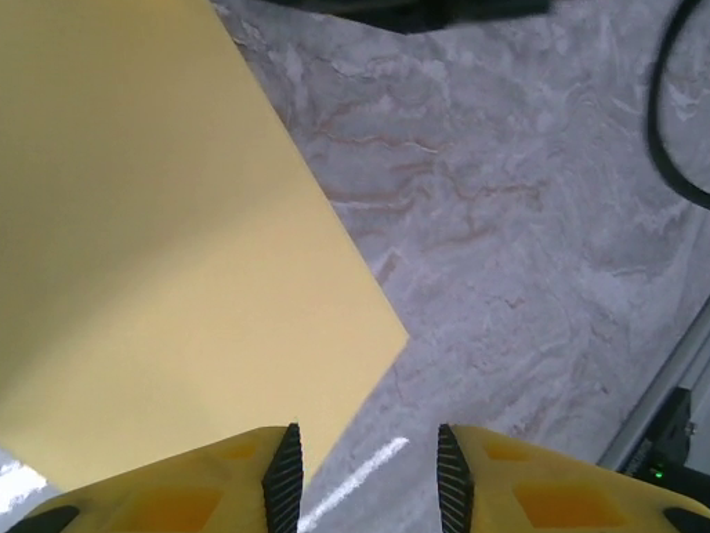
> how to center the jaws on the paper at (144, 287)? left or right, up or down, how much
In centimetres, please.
The offset is 5.1 cm to the left and 1.1 cm up.
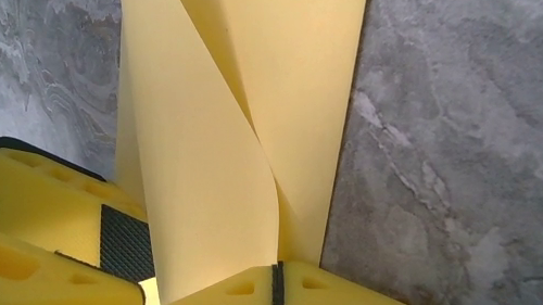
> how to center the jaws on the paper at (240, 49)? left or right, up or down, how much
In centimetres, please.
The offset is 0.9 cm to the left and 4.6 cm up.
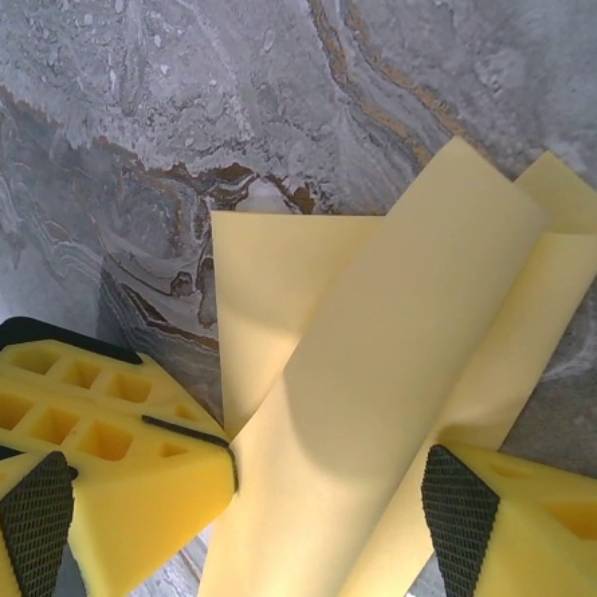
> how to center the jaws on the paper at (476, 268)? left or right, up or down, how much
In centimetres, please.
The offset is 3.4 cm to the right and 4.0 cm up.
